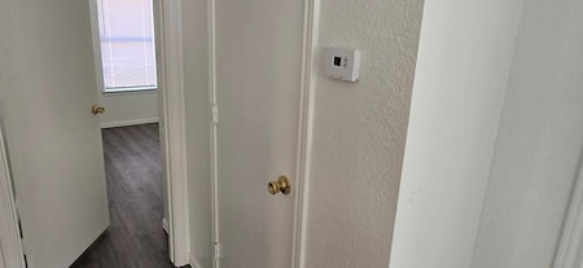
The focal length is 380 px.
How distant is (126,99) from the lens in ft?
18.1

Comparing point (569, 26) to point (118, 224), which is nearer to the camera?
point (569, 26)

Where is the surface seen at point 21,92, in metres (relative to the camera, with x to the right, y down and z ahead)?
(-1.30, -0.20, 1.71)

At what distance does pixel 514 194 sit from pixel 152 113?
216 inches

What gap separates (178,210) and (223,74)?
100 centimetres

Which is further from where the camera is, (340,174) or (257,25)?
(257,25)

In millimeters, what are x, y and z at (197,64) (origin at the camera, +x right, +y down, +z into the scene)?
(-462, -341, 1790)

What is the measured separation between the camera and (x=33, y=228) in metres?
1.83

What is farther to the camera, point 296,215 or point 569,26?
point 296,215

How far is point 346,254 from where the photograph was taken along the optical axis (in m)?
1.09

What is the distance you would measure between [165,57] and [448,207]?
1522 millimetres

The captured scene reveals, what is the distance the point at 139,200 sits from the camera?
124 inches

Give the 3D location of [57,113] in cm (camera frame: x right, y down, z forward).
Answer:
(-129, -11, 197)

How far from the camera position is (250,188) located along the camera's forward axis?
5.07 ft

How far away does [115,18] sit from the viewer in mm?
5138

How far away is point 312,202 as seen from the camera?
119 cm

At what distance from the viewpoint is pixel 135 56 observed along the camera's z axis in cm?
549

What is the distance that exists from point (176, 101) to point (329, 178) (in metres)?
1.18

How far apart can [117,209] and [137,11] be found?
3.51 metres

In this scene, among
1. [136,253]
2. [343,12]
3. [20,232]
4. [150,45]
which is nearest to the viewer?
[343,12]

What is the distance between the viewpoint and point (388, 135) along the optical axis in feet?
2.93

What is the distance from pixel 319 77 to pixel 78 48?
1.73 metres

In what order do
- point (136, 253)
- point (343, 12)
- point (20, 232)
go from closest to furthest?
point (343, 12)
point (20, 232)
point (136, 253)
